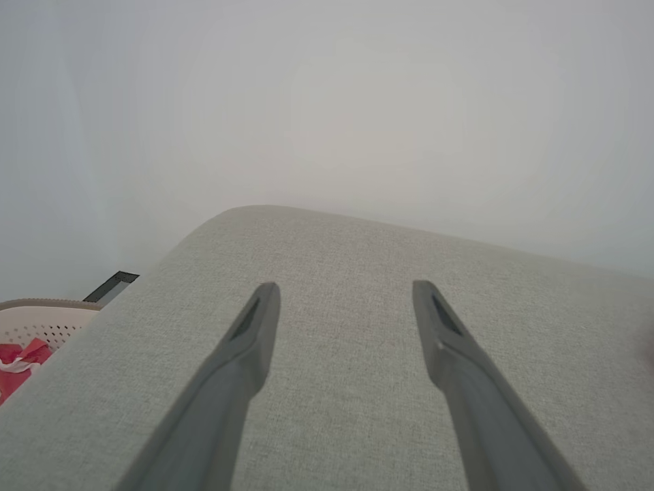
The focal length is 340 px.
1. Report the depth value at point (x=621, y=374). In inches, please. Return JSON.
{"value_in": 10.1}
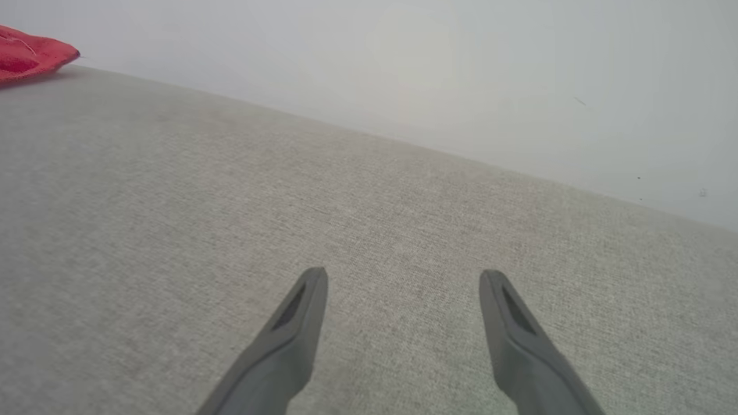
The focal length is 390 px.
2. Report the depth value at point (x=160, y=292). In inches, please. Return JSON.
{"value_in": 6.6}
